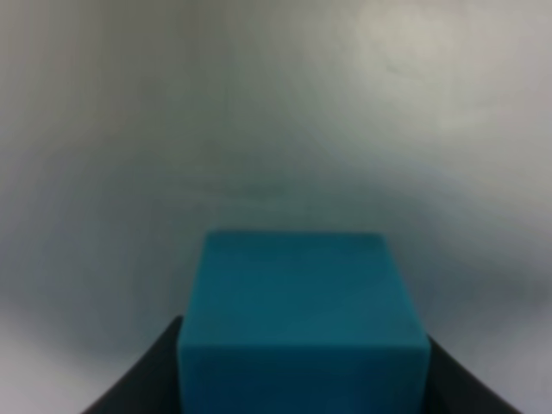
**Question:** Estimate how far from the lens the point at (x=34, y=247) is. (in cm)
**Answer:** 11.6cm.

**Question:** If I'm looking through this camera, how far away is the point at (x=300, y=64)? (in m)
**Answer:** 0.101m.

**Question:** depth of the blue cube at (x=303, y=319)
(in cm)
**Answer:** 9.3cm.

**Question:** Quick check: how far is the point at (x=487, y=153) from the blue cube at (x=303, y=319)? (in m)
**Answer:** 0.052m.

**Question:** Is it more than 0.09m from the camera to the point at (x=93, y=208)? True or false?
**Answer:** True.

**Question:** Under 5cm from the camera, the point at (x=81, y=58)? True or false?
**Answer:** False.

